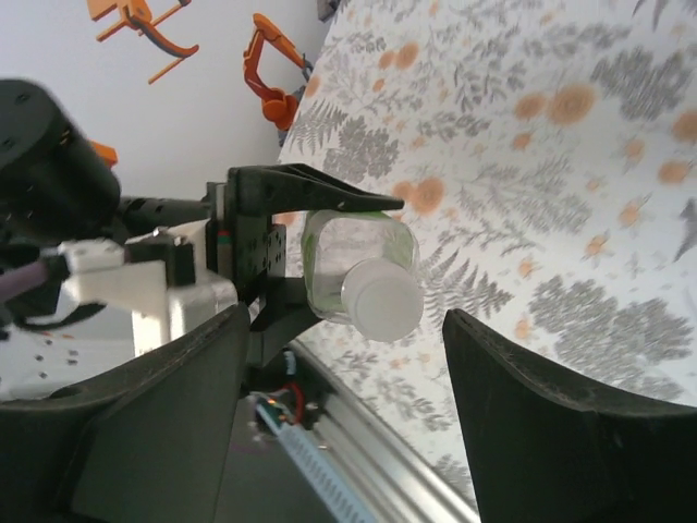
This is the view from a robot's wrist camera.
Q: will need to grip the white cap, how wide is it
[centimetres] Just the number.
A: 3.0
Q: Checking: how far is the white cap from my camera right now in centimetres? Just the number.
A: 17.5
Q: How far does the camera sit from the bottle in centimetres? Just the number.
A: 17.8
